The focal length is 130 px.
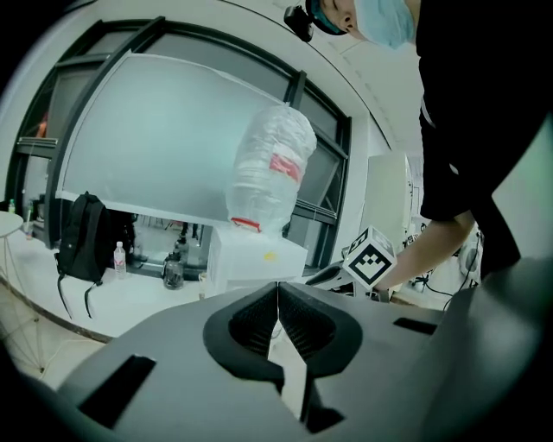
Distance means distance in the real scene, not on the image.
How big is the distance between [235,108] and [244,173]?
104.8 cm

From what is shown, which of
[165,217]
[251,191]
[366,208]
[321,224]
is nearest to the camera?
[251,191]

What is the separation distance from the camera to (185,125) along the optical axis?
77.4cm

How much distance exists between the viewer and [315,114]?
1.446 meters

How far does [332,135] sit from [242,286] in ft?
6.979

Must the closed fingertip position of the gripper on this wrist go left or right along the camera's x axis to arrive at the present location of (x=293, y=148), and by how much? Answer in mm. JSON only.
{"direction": "right", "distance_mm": 48}

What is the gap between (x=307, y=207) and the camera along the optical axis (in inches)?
55.57

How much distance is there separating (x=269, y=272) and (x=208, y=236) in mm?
842

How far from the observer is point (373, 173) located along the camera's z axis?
131.1cm

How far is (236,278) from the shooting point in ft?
1.190

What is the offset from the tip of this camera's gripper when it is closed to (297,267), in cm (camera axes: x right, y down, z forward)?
(6.9, 13.6, 39.5)

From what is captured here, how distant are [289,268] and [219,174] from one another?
914mm

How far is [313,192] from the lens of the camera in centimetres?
154.0

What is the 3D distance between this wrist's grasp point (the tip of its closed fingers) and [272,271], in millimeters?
346

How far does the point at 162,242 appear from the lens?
867 millimetres

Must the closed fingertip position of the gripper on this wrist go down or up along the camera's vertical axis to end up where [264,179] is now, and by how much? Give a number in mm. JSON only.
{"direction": "up", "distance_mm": 197}

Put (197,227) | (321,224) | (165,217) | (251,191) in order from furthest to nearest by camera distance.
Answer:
1. (321,224)
2. (197,227)
3. (165,217)
4. (251,191)

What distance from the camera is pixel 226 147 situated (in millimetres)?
976

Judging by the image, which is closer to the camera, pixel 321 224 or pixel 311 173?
pixel 311 173

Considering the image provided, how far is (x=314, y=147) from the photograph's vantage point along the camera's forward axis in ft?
1.763

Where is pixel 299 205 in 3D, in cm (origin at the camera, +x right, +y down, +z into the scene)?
(22.0, -15.3, 135.6)

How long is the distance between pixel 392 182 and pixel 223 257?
1.681 metres

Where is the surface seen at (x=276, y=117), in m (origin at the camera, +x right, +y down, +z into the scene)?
(-0.009, -0.382, 0.412)

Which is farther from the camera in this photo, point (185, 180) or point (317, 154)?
point (317, 154)

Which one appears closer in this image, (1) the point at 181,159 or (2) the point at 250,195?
(2) the point at 250,195

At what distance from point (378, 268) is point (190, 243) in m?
1.234

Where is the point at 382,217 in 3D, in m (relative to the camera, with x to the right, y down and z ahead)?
(1.111, -0.026, 1.182)
